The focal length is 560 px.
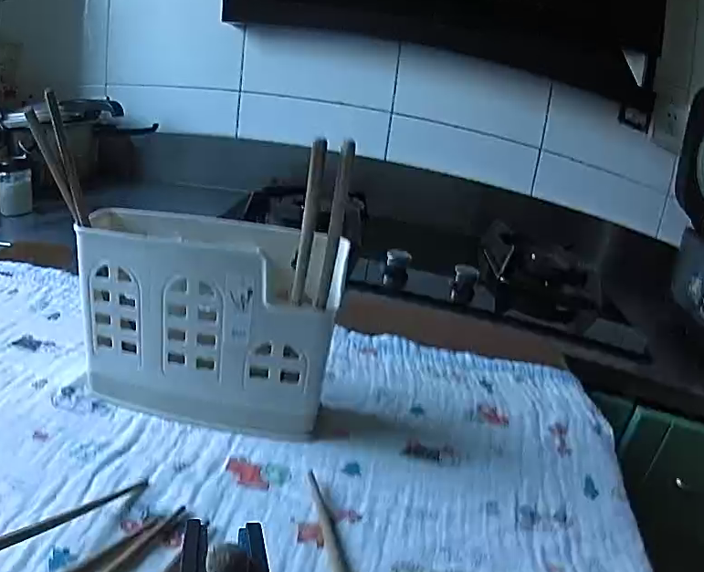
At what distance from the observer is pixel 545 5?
980 millimetres

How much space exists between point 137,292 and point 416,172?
0.897m

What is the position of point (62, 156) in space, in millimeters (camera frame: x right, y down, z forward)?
(-190, -96, 342)

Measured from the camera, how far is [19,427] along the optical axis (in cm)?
35.0

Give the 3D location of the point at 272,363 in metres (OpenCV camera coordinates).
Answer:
(-0.056, 0.055, 0.391)

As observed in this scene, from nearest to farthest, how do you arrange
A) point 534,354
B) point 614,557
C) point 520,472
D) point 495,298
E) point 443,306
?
point 614,557, point 520,472, point 534,354, point 443,306, point 495,298

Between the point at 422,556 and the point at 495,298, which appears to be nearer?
the point at 422,556

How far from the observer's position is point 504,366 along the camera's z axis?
607 millimetres

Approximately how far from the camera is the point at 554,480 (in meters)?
0.431

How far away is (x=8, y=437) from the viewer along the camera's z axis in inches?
13.31

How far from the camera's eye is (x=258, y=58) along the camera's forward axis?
1.156 m

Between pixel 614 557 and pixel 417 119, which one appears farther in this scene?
pixel 417 119

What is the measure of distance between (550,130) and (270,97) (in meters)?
0.604

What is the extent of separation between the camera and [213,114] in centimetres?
120.6

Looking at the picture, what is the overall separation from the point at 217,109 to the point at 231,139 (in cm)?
8.2

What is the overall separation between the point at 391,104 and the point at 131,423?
3.143ft

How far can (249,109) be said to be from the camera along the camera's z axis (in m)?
1.197

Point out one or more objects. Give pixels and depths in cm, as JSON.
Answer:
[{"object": "stove", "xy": [482, 280], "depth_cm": 94.2}]
